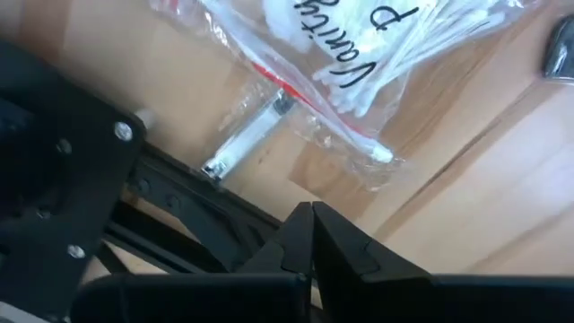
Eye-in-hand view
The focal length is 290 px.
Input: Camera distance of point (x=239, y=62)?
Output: That's 5.9 in.
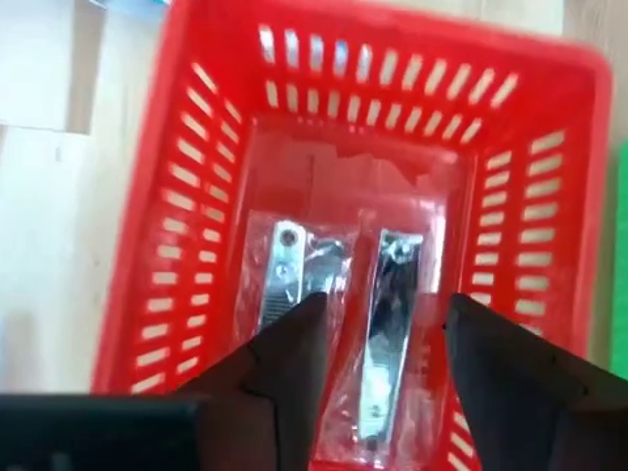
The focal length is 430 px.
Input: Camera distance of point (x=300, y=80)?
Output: That's 5.3 in.
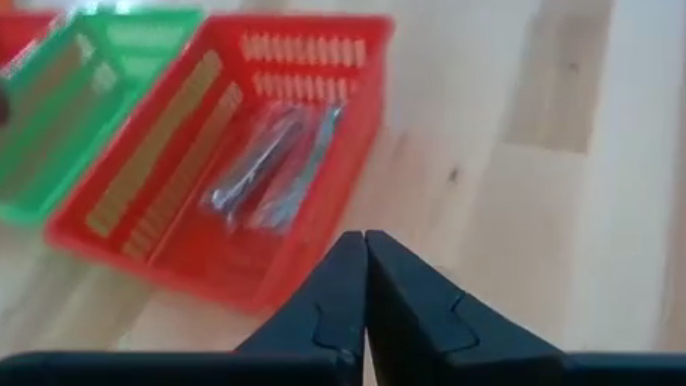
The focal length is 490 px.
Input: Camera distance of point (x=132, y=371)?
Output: That's 1.3 in.
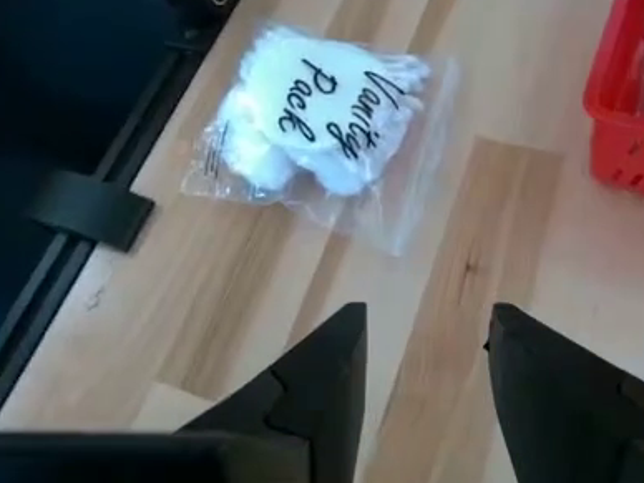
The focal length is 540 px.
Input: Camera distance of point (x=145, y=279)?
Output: That's 9.1 in.
